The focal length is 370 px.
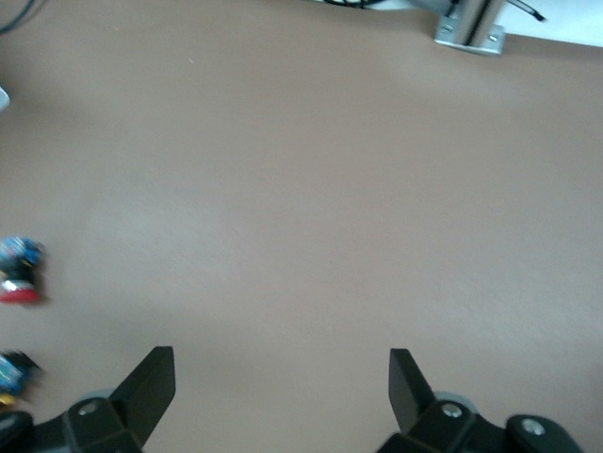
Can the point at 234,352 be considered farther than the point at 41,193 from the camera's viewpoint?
No

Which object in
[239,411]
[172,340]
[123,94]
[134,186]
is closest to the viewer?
[239,411]

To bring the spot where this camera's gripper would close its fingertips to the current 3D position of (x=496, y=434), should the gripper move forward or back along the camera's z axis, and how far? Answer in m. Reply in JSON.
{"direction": "back", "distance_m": 0.063}

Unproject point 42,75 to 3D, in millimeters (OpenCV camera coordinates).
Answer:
(-388, -230, 536)

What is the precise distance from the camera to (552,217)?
41.2 cm

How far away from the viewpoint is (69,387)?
1.383 feet

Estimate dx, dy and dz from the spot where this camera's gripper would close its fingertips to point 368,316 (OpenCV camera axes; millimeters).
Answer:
(82, 34, 243)

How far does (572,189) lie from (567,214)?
3.2cm

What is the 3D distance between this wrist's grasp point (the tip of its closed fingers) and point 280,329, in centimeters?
25.5

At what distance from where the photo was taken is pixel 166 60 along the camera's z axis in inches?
20.43

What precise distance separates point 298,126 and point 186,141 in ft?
0.494

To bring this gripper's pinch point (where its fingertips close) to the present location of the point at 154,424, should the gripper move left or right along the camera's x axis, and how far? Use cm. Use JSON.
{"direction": "left", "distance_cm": 4.5}

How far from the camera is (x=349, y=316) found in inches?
16.13

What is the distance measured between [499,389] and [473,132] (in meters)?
0.293

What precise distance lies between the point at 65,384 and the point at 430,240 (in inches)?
17.98

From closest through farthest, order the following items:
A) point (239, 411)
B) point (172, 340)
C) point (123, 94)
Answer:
point (239, 411) → point (172, 340) → point (123, 94)

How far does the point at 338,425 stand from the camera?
1.260 ft

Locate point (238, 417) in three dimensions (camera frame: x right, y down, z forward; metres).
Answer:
(-0.072, 0.204, 0.396)

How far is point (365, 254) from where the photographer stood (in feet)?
1.393

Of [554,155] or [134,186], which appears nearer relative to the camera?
[554,155]

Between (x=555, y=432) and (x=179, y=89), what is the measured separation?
1.761 feet

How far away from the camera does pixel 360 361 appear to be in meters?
0.397

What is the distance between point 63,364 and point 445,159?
51.8cm

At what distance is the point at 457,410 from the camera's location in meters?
0.102

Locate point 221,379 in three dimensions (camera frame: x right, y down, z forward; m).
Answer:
(-0.092, 0.167, 0.407)

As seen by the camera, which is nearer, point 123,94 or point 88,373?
point 88,373

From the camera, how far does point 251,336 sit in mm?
415
